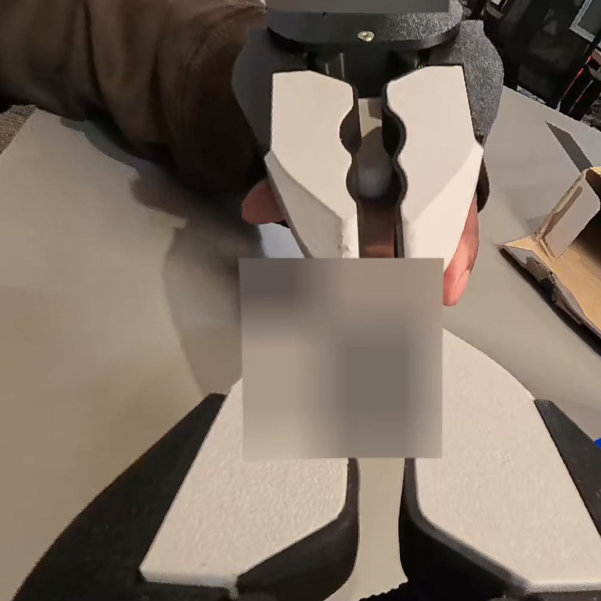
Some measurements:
[request] Between the surface at (526, 163) and the surface at (101, 84), which is further from where the shot was taken? Tell me briefly.
[reply] The surface at (526, 163) lies farther out.
[request] How far is the surface at (467, 126) from where the picture was taken? In mm, please. Tell me briefly.
[reply] The depth is 148 mm.
[request] what is distance between the surface at (526, 163) and the surface at (443, 69)
In mm, please. Tell me briefly.
[reply] Close to 479 mm.
[request] Distance of the surface at (443, 69) from the lens? In mm, please. Tell me briefly.
[reply] Estimated at 168 mm.
